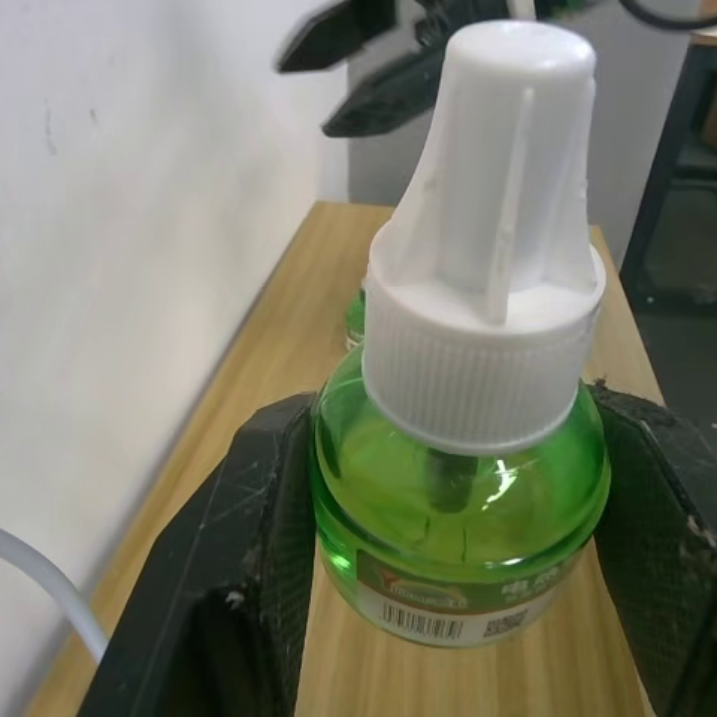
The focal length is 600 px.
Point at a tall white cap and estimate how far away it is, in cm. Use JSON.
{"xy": [487, 277], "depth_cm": 6.0}
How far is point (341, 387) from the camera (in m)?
0.08
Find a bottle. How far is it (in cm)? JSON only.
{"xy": [462, 463], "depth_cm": 6.8}
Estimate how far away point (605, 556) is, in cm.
8.3
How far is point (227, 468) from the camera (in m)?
0.07
